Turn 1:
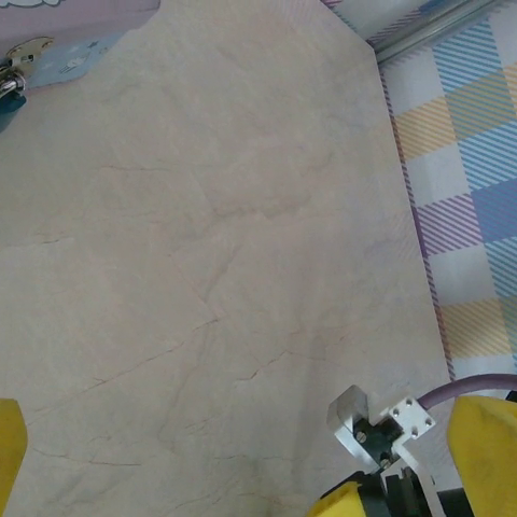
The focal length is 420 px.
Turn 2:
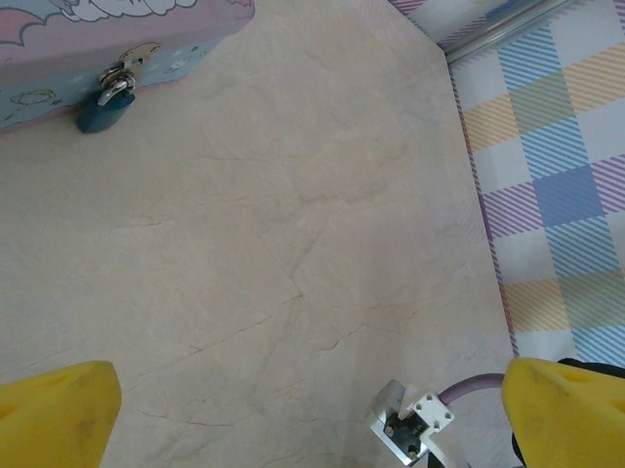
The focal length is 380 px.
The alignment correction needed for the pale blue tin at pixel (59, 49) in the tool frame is 9 centimeters left and 7 centimeters up.
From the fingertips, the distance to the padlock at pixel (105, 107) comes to 18 centimeters.
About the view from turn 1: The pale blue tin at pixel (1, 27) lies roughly 16 centimeters from the fingertips.
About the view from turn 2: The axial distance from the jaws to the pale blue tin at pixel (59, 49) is 8 centimeters.
